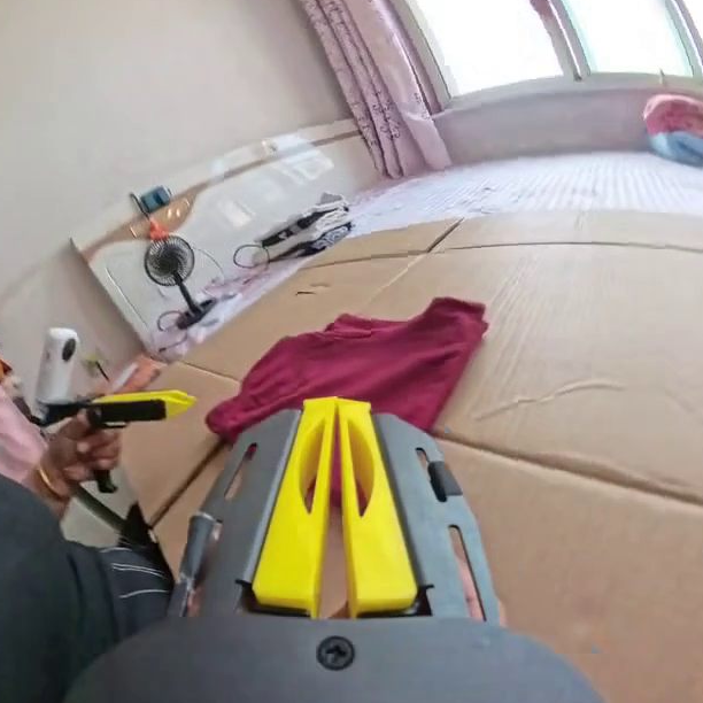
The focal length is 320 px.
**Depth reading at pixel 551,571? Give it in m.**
0.19 metres

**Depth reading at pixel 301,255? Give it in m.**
1.61 metres

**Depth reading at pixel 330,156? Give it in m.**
2.50 metres

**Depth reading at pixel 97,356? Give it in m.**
1.50 metres

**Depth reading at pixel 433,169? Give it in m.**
2.64 metres

